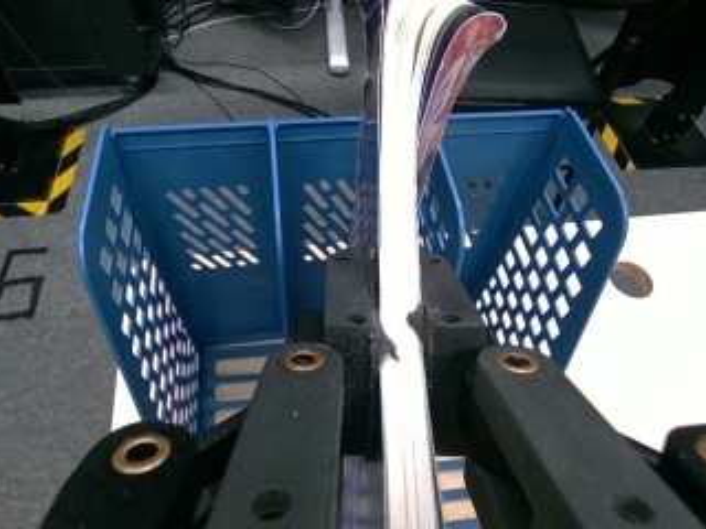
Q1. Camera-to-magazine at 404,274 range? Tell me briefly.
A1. Its depth is about 0.090 metres.

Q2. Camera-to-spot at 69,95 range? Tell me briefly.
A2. Its depth is about 1.582 metres.

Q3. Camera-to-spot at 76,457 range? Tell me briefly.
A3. Its depth is about 0.981 metres.

